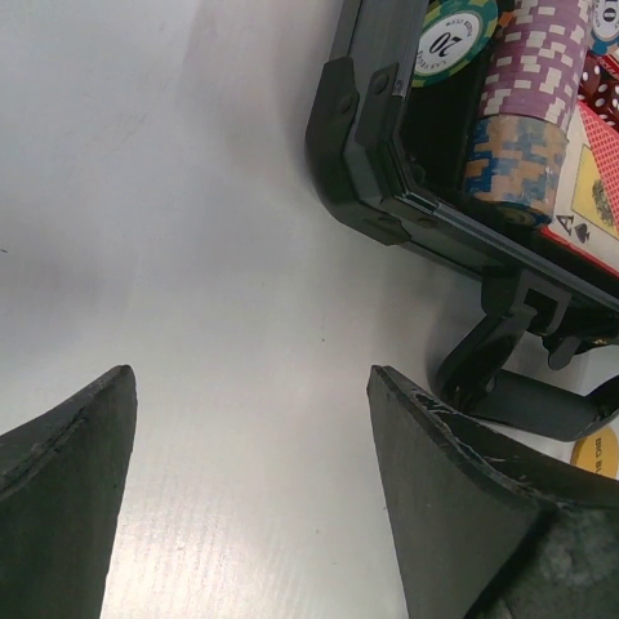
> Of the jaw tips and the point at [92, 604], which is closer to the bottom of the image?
The point at [92, 604].
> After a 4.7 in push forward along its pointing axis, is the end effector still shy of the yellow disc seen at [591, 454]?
No.
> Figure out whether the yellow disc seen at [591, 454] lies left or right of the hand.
Right.
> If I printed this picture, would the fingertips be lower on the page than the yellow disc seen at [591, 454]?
No.
